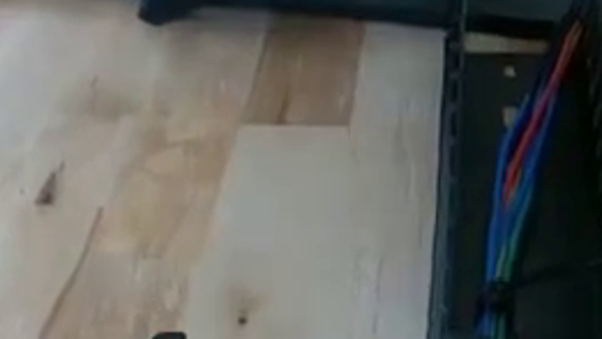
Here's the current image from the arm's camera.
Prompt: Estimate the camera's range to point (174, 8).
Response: I'd say 34.2 centimetres.

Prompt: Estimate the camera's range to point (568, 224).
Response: I'd say 26.0 centimetres.

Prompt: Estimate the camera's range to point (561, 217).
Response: I'd say 26.2 centimetres.

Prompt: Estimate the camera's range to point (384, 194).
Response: I'd say 28.1 centimetres.

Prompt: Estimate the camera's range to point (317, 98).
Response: I'd say 32.1 centimetres.

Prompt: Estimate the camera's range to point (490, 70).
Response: I'd say 31.4 centimetres.

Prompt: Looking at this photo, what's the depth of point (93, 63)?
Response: About 35.7 centimetres.

